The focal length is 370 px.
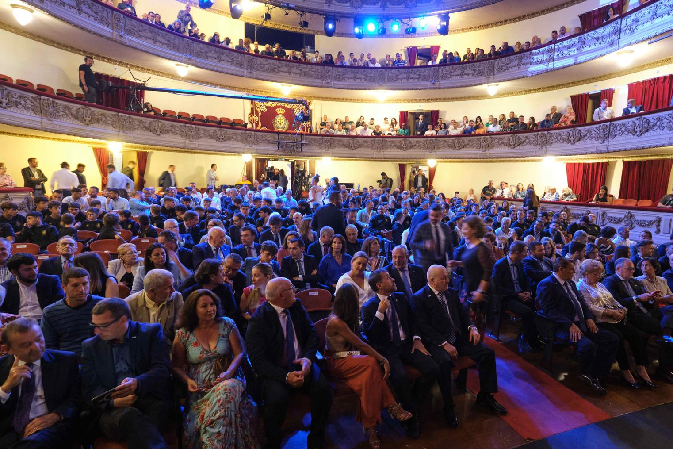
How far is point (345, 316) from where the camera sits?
110 inches

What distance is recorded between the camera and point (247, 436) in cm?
228

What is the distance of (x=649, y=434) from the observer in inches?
101

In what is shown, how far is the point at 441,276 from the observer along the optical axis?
122 inches

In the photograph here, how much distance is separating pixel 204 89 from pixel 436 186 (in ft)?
35.4

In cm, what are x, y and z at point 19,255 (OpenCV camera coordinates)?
(-236, 25, 299)

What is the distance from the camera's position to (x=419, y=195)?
1281 centimetres

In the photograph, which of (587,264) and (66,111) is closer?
(587,264)

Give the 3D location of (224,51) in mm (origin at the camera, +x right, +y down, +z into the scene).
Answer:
(-4200, -6582, 15016)

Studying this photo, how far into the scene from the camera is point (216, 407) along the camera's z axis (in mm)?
2178

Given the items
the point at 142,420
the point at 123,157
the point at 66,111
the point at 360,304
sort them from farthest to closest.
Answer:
the point at 123,157, the point at 66,111, the point at 360,304, the point at 142,420

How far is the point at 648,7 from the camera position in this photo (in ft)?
31.3

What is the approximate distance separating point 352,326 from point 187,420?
123cm

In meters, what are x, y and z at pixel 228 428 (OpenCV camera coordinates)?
(-0.62, 1.20, 2.17)

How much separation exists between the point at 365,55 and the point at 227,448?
60.9 feet

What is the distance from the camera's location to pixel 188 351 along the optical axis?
2.47m

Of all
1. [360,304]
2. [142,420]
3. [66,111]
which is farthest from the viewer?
[66,111]

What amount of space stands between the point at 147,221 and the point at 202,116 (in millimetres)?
10907

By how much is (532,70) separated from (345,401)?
1410cm

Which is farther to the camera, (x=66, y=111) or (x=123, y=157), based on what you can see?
(x=123, y=157)

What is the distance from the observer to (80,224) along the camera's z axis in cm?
635

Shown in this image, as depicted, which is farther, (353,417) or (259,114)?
(259,114)

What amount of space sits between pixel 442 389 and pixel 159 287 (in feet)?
7.51
